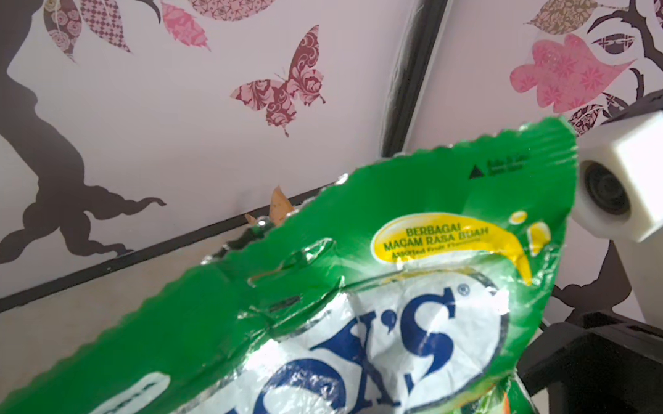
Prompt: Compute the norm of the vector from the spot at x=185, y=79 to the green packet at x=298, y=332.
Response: 59.1 cm.

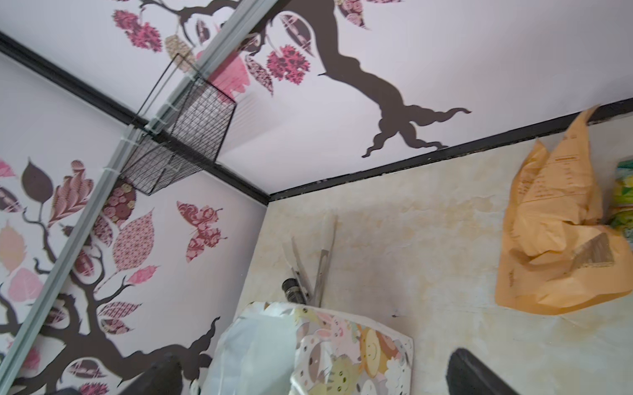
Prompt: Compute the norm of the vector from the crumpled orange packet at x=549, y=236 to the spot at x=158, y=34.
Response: 69.2 cm.

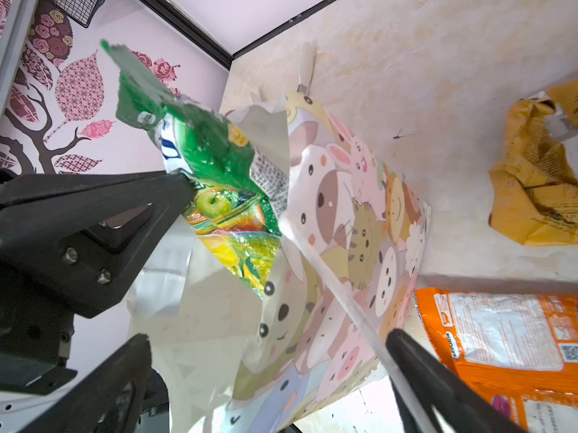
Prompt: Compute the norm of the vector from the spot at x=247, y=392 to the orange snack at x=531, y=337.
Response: 24.0 cm.

